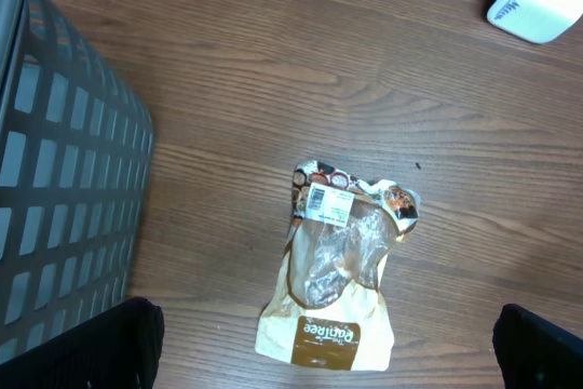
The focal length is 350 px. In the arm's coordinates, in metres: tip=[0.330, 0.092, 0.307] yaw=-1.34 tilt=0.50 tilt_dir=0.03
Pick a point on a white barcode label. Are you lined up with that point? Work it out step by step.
White barcode label: at (329, 200)
Spot straight below the gripper: (297, 235)
Offset right in the picture ~ 0.035 m
Offset up in the picture ~ 0.039 m
Picture right, in the arm's axes = (cos(yaw), sin(yaw)) = (cos(-1.34), sin(-1.34)) = (0.229, -0.973)
Picture up, in the arm's axes = (-sin(yaw), cos(yaw)) = (0.973, 0.229)
Move = offset right * picture right + offset up * picture up = 0.035 * (0.229, -0.973) + 0.039 * (0.973, 0.229) = (0.046, -0.025) m
New position = tip + move = (0.330, 0.092) + (0.046, -0.025) = (0.376, 0.067) m
Length of the move = sqrt(0.046**2 + (-0.025)**2) = 0.052 m
Lined up (within 0.02 m)? 0.052 >= 0.02, so no
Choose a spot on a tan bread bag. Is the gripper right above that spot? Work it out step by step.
Tan bread bag: at (325, 325)
Spot straight below the gripper: (297, 235)
Offset right in the picture ~ 0.031 m
Offset up in the picture ~ -0.096 m
Picture right, in the arm's axes = (cos(yaw), sin(yaw)) = (cos(-1.34), sin(-1.34)) = (0.229, -0.973)
Picture up, in the arm's axes = (-sin(yaw), cos(yaw)) = (0.973, 0.229)
Move = offset right * picture right + offset up * picture up = 0.031 * (0.229, -0.973) + (-0.096) * (0.973, 0.229) = (-0.086, -0.052) m
New position = tip + move = (0.330, 0.092) + (-0.086, -0.052) = (0.244, 0.040) m
Length of the move = sqrt((-0.086)**2 + (-0.052)**2) = 0.100 m
Lined up (within 0.02 m)? 0.100 >= 0.02, so no
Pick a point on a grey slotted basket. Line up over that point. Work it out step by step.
Grey slotted basket: at (66, 138)
Spot straight below the gripper: (297, 235)
Offset right in the picture ~ -0.143 m
Offset up in the picture ~ 0.071 m
Picture right, in the arm's axes = (cos(yaw), sin(yaw)) = (cos(-1.34), sin(-1.34)) = (0.229, -0.973)
Picture up, in the arm's axes = (-sin(yaw), cos(yaw)) = (0.973, 0.229)
Move = offset right * picture right + offset up * picture up = -0.143 * (0.229, -0.973) + 0.071 * (0.973, 0.229) = (0.036, 0.155) m
New position = tip + move = (0.330, 0.092) + (0.036, 0.155) = (0.366, 0.247) m
Length of the move = sqrt(0.036**2 + 0.155**2) = 0.159 m
Already lined up (within 0.02 m)? 0.159 >= 0.02, so no
